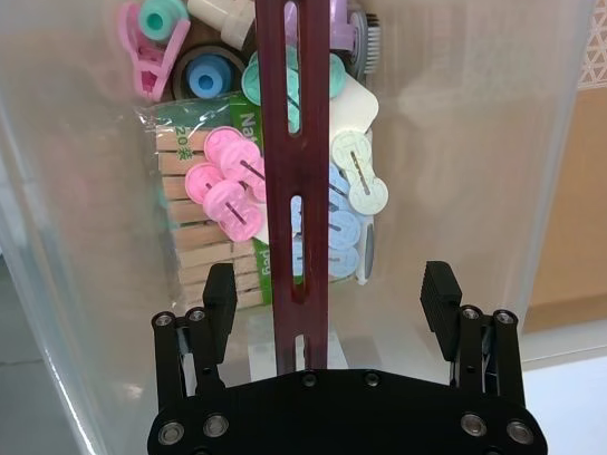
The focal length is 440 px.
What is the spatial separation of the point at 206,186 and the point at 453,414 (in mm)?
185

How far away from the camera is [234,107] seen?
0.825 feet

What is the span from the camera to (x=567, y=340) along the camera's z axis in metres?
0.398

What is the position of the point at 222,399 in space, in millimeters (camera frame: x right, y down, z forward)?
(-21, 46, 115)

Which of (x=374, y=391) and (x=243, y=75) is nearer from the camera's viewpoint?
(x=374, y=391)

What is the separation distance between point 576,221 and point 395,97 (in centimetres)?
19.6

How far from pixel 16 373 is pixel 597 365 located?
1.085 m

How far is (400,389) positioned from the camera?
0.118 m

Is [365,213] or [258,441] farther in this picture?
[365,213]

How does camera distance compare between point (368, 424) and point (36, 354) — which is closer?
point (368, 424)

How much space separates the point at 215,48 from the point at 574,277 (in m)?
0.352

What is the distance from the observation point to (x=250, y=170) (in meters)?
0.247

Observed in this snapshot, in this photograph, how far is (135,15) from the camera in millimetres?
240

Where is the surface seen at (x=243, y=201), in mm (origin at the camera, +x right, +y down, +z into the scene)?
(-34, -15, 253)

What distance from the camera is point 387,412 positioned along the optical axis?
11.2cm

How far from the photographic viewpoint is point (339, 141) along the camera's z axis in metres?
0.262

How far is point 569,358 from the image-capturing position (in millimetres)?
386
